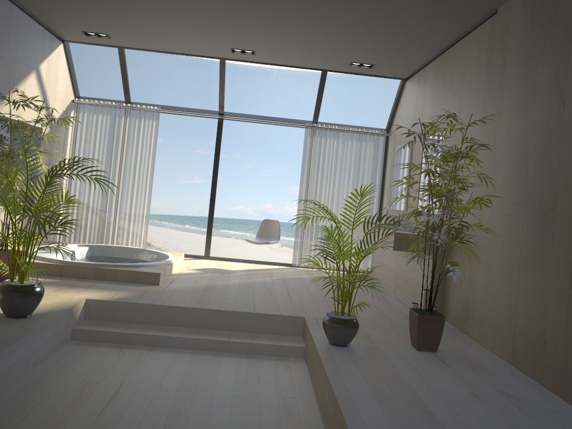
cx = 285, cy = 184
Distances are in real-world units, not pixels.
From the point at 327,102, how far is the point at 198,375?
48.8ft

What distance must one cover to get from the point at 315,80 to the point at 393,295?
12.8 meters

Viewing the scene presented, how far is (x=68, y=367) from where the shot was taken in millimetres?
3291

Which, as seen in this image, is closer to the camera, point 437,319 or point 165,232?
point 437,319

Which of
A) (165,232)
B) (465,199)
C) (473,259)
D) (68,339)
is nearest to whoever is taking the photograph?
(68,339)

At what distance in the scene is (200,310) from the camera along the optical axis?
4.17 meters

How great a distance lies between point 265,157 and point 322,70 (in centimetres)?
1097

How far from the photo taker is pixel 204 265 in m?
6.58

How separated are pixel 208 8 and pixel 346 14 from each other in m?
1.34

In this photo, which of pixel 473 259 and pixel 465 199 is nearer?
pixel 473 259

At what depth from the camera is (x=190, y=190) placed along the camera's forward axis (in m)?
17.1

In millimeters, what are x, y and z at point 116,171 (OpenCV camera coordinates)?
(-2390, -192, 6970)

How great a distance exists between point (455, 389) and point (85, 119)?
602 cm

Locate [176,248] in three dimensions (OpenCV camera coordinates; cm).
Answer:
(-378, 218, 1701)

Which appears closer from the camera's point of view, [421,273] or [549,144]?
[549,144]

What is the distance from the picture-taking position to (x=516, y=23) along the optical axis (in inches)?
150

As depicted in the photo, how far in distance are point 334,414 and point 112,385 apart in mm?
1421

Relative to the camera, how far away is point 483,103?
426 centimetres

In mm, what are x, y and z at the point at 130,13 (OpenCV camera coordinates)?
(-1621, -1789, 5153)

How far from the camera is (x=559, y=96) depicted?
125 inches

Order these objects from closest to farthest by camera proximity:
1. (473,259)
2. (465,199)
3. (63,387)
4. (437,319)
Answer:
(63,387), (437,319), (473,259), (465,199)

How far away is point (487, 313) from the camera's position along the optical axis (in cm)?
382

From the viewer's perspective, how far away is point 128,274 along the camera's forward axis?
194 inches
